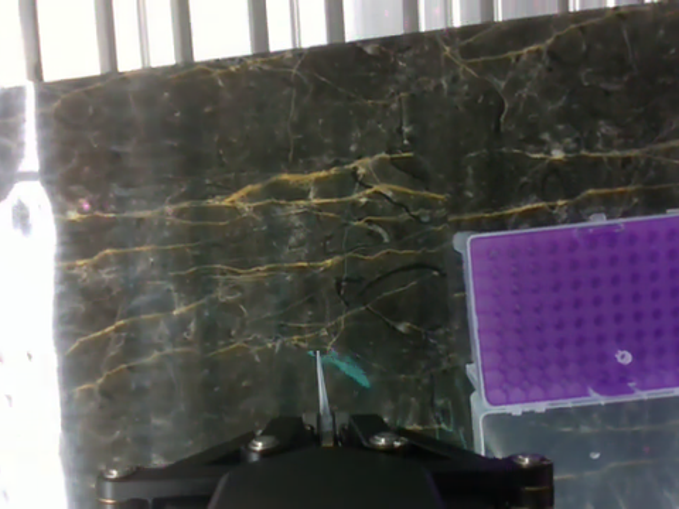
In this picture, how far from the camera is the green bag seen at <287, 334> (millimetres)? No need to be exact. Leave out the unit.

Not in this picture.

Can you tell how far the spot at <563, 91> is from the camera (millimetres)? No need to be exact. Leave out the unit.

333

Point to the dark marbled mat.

<234, 255>

